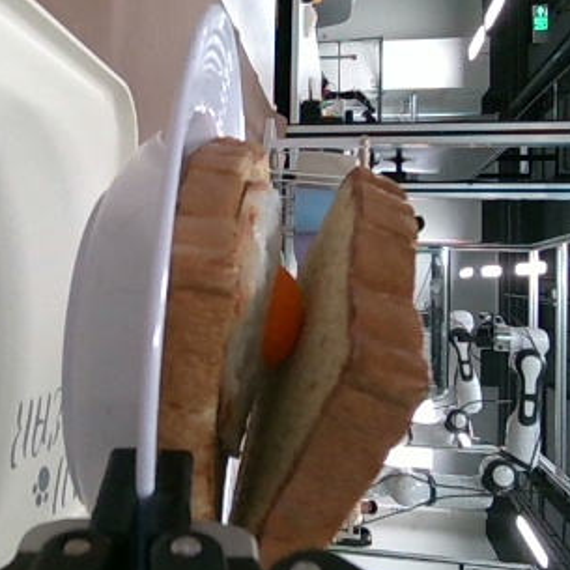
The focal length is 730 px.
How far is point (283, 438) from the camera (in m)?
0.166
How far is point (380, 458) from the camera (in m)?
0.154
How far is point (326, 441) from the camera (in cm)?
15.2
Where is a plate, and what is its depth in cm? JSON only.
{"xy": [120, 277], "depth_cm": 16.1}
